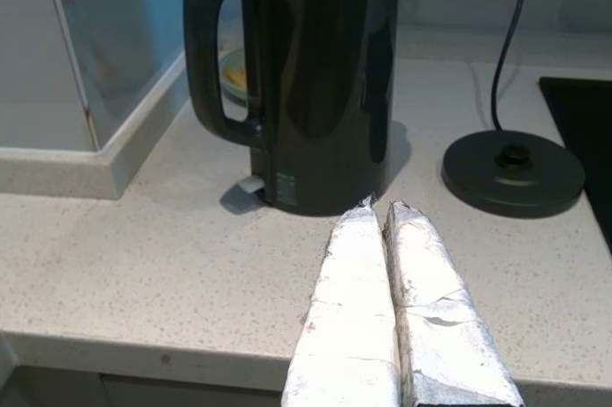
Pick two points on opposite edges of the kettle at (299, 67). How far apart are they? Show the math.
Physical span ≈ 17.3 cm
Endpoints: (186, 59), (392, 74)
Apparent span = √((392 − 186)² + (74 − 59)²) = 207 px
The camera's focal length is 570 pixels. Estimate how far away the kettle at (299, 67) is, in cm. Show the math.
Distance = focal length × physical span / apparent span = 570 × 17.3 / 207 = 47.6 cm
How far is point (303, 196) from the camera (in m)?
0.532
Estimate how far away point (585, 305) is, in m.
0.448
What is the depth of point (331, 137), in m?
0.496
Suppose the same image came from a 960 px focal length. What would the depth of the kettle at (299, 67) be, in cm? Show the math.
Distance = focal length × physical span / apparent span = 960 × 17.3 / 207 = 80.2 cm
